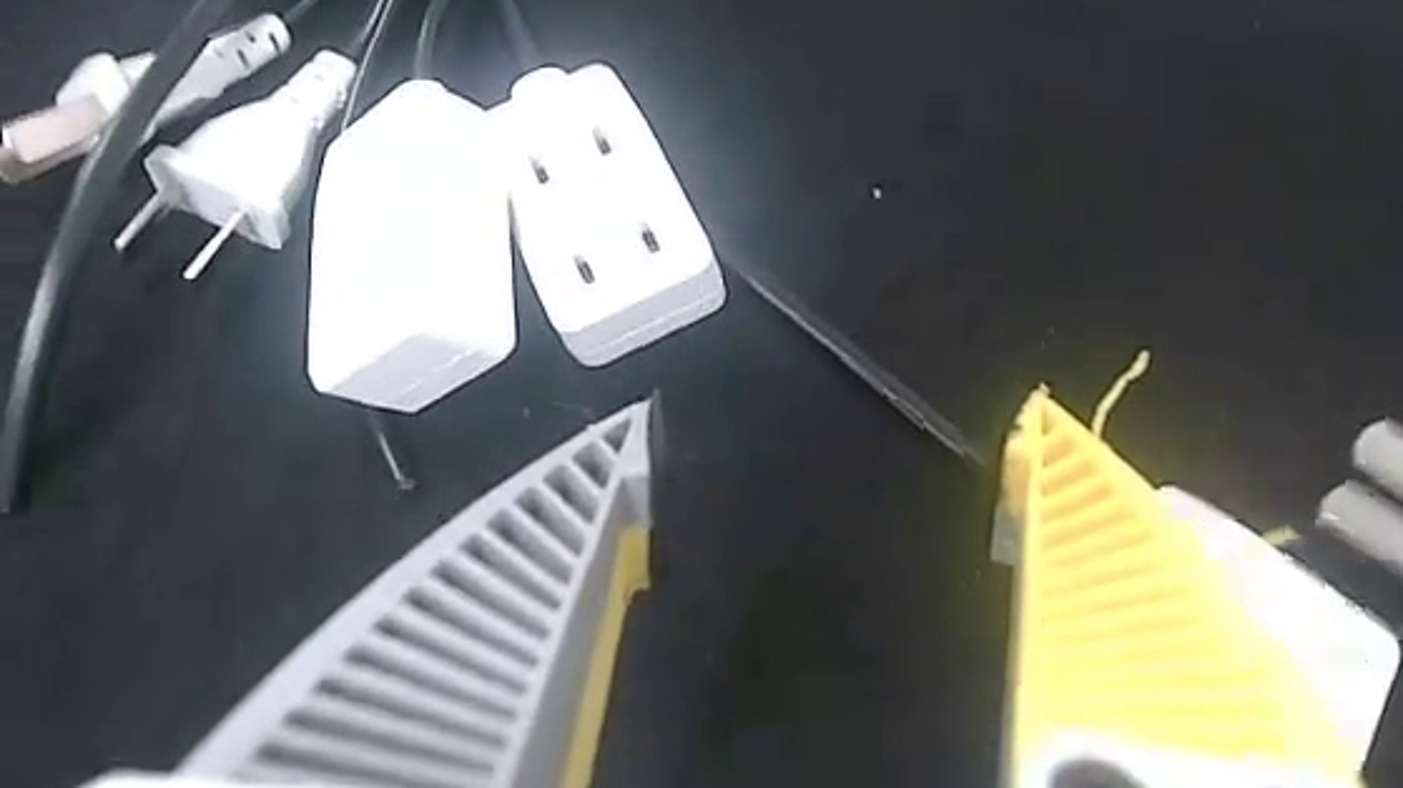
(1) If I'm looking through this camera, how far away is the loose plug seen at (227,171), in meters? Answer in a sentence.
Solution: Looking through the camera, the loose plug seen at (227,171) is about 0.199 m away.
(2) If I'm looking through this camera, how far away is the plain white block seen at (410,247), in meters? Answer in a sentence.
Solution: Looking through the camera, the plain white block seen at (410,247) is about 0.185 m away.
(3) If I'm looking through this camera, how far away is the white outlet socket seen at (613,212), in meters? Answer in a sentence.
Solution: Looking through the camera, the white outlet socket seen at (613,212) is about 0.197 m away.
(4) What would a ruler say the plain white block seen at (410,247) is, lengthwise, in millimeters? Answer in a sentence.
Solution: The overall length of the plain white block seen at (410,247) works out to 60 mm.
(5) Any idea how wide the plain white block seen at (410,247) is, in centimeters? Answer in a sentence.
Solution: The width of the plain white block seen at (410,247) is 3.3 cm.
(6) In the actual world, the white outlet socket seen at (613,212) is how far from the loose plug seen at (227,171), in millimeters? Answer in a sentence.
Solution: The distance separating the white outlet socket seen at (613,212) and the loose plug seen at (227,171) is roughly 67 mm.
